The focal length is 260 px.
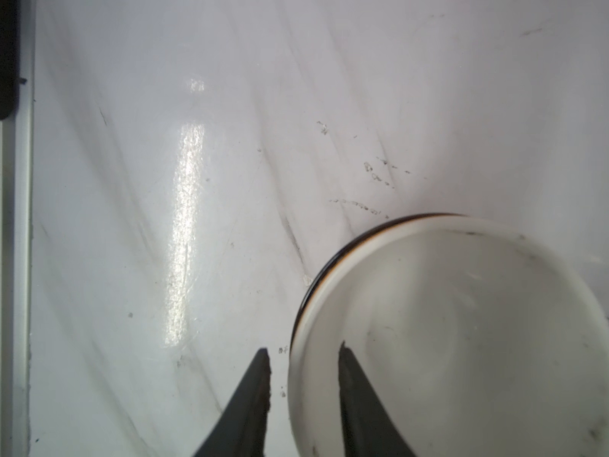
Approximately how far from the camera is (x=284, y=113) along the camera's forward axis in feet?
0.486

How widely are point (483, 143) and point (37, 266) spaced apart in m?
0.284

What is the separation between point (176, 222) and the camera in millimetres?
157

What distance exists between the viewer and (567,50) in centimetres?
14.6

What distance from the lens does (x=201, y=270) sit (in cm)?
16.2

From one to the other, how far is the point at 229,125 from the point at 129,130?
0.196ft

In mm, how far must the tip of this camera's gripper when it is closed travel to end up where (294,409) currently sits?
16

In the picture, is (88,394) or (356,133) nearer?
(356,133)

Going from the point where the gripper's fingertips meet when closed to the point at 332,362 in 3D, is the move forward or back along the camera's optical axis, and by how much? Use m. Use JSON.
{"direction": "forward", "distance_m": 0.031}

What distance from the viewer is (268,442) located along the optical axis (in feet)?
0.595

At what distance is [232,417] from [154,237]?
4.95 inches

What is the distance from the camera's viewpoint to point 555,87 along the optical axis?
0.489 feet

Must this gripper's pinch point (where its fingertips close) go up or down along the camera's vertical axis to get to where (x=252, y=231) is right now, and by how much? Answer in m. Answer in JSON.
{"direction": "up", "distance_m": 0.044}

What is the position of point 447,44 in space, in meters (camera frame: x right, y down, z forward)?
(0.082, -0.100, 0.144)

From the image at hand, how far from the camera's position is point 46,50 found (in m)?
0.140

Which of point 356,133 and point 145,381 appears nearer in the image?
point 356,133

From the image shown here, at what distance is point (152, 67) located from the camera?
0.143 m

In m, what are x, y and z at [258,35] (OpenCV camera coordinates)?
(-0.026, -0.103, 0.141)

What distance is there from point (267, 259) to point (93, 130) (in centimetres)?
12.6

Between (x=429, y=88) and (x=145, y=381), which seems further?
(x=145, y=381)

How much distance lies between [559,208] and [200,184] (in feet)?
0.728

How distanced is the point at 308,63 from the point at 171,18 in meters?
0.081

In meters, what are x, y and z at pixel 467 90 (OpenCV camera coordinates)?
(0.096, -0.077, 0.148)

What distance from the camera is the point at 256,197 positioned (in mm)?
155

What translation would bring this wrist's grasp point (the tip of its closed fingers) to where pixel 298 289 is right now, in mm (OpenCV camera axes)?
(-2, -10, 68)
